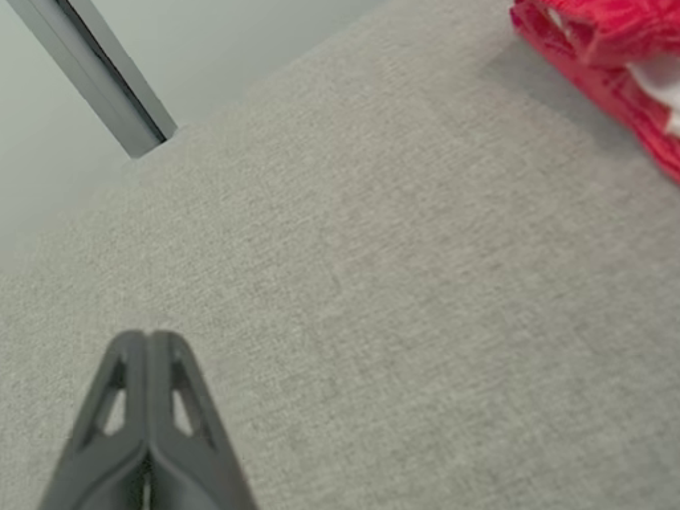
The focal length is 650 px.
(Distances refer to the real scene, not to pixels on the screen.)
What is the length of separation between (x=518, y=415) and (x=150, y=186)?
9.98 inches

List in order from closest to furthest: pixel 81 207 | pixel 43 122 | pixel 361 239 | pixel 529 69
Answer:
1. pixel 361 239
2. pixel 529 69
3. pixel 81 207
4. pixel 43 122

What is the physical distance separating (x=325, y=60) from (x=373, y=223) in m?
0.169

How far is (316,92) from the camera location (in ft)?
1.155

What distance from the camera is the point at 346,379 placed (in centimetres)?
20.1

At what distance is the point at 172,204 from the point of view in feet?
1.075

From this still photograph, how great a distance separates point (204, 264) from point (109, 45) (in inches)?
17.83

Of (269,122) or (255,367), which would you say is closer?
(255,367)

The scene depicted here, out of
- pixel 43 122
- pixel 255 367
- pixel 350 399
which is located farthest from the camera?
pixel 43 122

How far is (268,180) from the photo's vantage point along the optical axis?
0.301 metres

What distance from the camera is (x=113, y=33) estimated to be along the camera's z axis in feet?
2.052

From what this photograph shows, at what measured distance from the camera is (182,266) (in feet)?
0.911

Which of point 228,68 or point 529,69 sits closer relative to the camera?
point 529,69

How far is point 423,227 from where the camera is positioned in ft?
0.775

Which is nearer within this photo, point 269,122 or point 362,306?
point 362,306

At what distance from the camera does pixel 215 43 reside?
661mm

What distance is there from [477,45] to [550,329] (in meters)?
0.160

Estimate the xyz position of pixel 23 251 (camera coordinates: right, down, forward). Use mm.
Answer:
(-200, -5, 385)

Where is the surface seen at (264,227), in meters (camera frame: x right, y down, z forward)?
(-0.031, -0.012, 0.274)

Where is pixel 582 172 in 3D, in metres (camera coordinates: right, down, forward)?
(0.071, -0.024, 0.228)

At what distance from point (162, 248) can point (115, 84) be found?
17.20 inches

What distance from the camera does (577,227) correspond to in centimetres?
21.3

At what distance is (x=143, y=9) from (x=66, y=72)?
0.099 m
